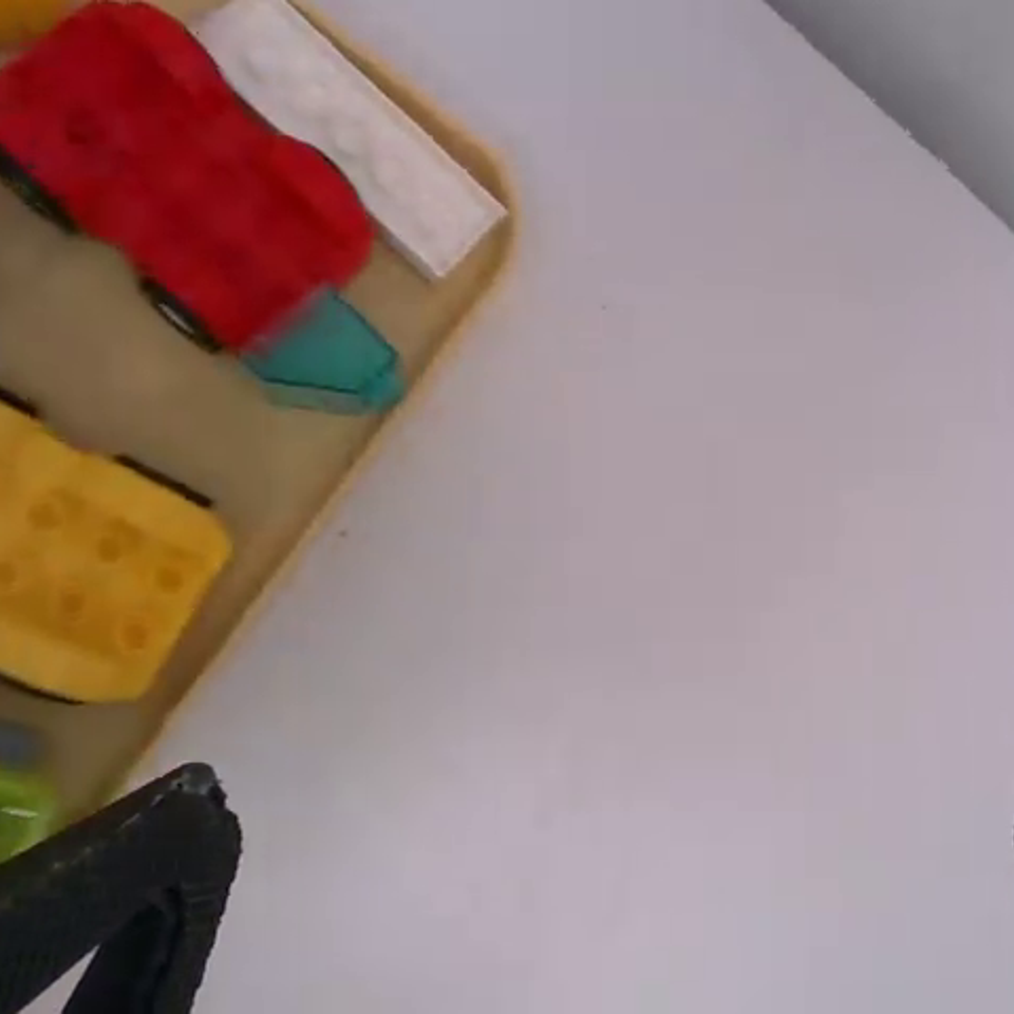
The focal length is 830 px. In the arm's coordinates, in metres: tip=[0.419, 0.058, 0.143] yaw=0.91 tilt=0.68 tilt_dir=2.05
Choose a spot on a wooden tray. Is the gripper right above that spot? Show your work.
Wooden tray: at (123, 360)
Going straight down, the gripper lands at: (447, 704)
Offset right in the picture: about -0.096 m
Offset up in the picture: about 0.100 m
Picture right, in the arm's axes = (cos(yaw), sin(yaw)) = (cos(0.91), sin(0.91)) = (0.614, 0.790)
Picture up, in the arm's axes = (-sin(yaw), cos(yaw)) = (-0.790, 0.614)
Move = offset right * picture right + offset up * picture up = -0.096 * (0.614, 0.790) + 0.100 * (-0.790, 0.614) = (-0.138, -0.014) m
Target = tip + move = (0.419, 0.058) + (-0.138, -0.014) = (0.281, 0.044) m
Distance to move = sqrt((-0.138)^2 + (-0.014)^2) = 0.139 m
Lined up (within 0.02 m)? 0.139 >= 0.02, so no
